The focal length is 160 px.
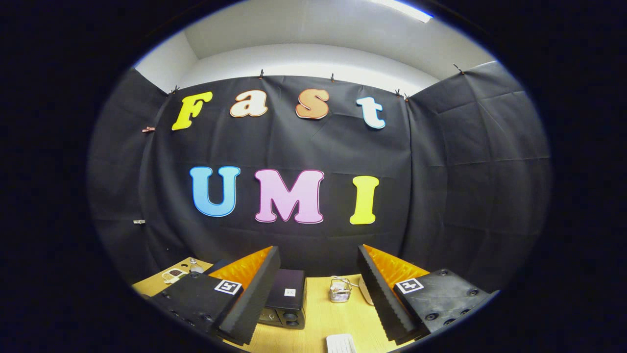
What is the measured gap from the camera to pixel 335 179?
86.3 cm

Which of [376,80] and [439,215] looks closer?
[439,215]

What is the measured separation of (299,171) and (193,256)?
38.57 inches

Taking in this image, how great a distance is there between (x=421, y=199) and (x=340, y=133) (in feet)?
2.27

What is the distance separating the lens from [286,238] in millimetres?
807

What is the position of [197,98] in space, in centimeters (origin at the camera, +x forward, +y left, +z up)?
(76.9, 91.3, 72.6)

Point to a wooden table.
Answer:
(323, 314)

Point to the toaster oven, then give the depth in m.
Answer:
(288, 300), 0.290 m

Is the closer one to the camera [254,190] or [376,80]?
[254,190]

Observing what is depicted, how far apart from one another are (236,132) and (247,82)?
0.48 meters

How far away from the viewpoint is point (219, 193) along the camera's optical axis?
30.84 inches

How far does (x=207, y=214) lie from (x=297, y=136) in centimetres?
73.9

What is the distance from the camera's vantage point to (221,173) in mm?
793

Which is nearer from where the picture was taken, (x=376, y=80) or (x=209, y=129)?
(x=209, y=129)

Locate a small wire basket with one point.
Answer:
[340, 290]

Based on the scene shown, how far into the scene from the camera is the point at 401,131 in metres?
0.96

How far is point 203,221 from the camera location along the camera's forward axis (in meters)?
0.75

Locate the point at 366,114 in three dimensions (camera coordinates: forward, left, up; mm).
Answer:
(923, -308, 505)

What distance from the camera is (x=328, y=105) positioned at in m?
0.89

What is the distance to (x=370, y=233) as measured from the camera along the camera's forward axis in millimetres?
863
